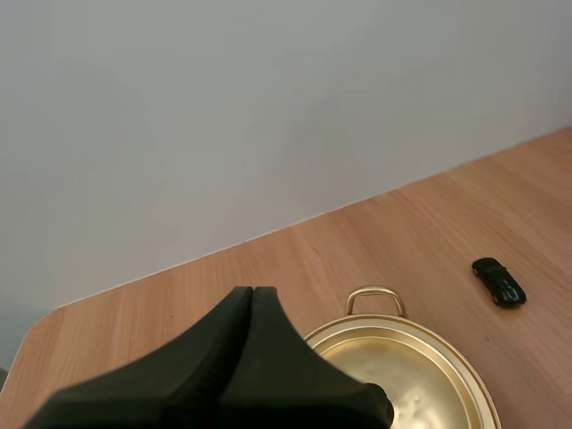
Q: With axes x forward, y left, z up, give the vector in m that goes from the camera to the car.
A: [0.358, -0.226, -0.085]
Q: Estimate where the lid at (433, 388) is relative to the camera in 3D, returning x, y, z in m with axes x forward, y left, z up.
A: [0.266, -0.109, -0.135]
